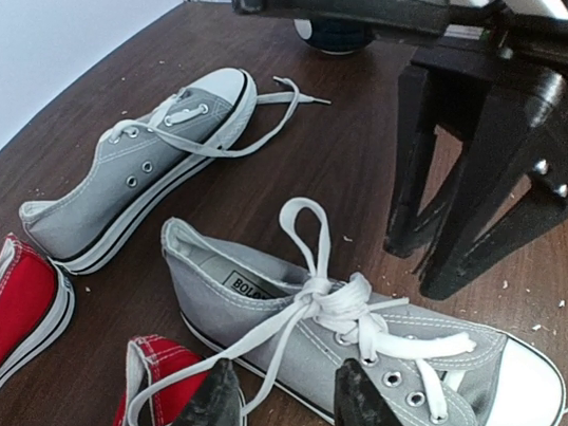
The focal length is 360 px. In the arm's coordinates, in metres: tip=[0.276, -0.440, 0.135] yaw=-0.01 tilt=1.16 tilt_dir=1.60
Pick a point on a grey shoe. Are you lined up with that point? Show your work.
Grey shoe: at (453, 375)
Going straight down, the gripper lands at: (304, 415)
Gap right in the image ≈ 0.078 m
Gap up in the image ≈ 0.008 m
Image right, in the arm's axes = (cos(yaw), sin(yaw)) = (cos(-0.01), sin(-0.01)) = (1.000, -0.010)
Image up, in the arm's axes = (-sin(yaw), cos(yaw)) = (0.010, 1.000)
Move = gap right * image right + gap up * image up = 0.078 * (1.000, -0.010) + 0.008 * (0.010, 1.000) = (0.078, 0.007) m
Target = tip + move = (0.276, -0.440) + (0.078, 0.007) = (0.354, -0.433) m
Distance to move = sqrt(0.078^2 + 0.007^2) = 0.078 m
Lined up (within 0.02 m)? 0.078 >= 0.02, so no
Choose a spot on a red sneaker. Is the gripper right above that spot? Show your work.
Red sneaker: at (21, 307)
Going straight down, the gripper lands at: (304, 415)
Gap right in the image ≈ -0.186 m
Gap up in the image ≈ 0.043 m
Image right, in the arm's axes = (cos(yaw), sin(yaw)) = (cos(-0.01), sin(-0.01)) = (1.000, -0.010)
Image up, in the arm's axes = (-sin(yaw), cos(yaw)) = (0.010, 1.000)
Move = gap right * image right + gap up * image up = -0.186 * (1.000, -0.010) + 0.043 * (0.010, 1.000) = (-0.186, 0.045) m
Target = tip + move = (0.276, -0.440) + (-0.186, 0.045) = (0.090, -0.395) m
Distance to move = sqrt((-0.186)^2 + 0.045^2) = 0.191 m
Lined up (within 0.02 m)? 0.191 >= 0.02, so no
